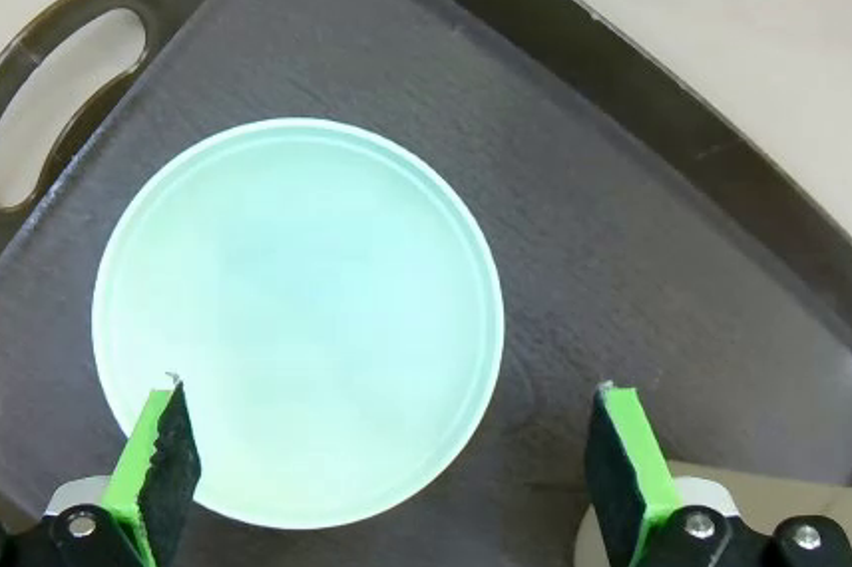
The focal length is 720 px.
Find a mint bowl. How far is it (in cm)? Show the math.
Pixel: (301, 307)
Edges: (141, 188), (457, 456)
Span in the image = sqrt((457 - 141)^2 + (456 - 188)^2) = 414 px
Real span: about 11.8 cm
Distance from the camera = focal length * real span / span in the image = 720 * 11.8 / 414 = 20.5 cm
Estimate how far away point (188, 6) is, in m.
0.254
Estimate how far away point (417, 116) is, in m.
0.262
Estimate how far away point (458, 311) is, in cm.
20.9
